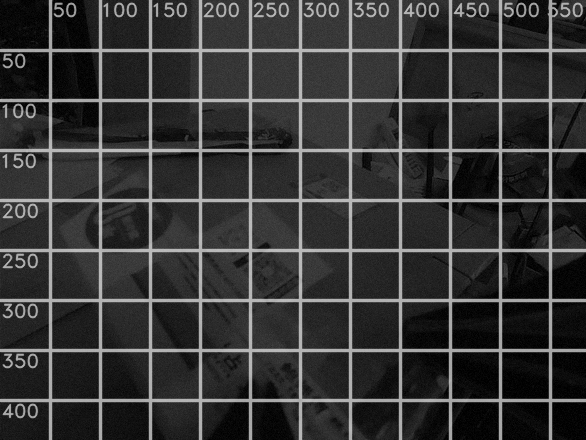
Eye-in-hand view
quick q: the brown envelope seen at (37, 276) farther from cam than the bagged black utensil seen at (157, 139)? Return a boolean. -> false
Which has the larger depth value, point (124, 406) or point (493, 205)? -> point (493, 205)
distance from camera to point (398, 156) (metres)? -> about 0.974 metres
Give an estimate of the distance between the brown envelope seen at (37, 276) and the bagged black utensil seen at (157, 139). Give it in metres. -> about 0.163 metres
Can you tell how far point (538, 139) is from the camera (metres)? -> about 0.836 metres
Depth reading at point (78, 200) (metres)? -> about 0.265 metres
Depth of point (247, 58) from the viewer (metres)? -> about 0.590 metres
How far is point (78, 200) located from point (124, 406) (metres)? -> about 0.153 metres
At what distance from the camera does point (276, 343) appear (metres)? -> about 0.114 metres
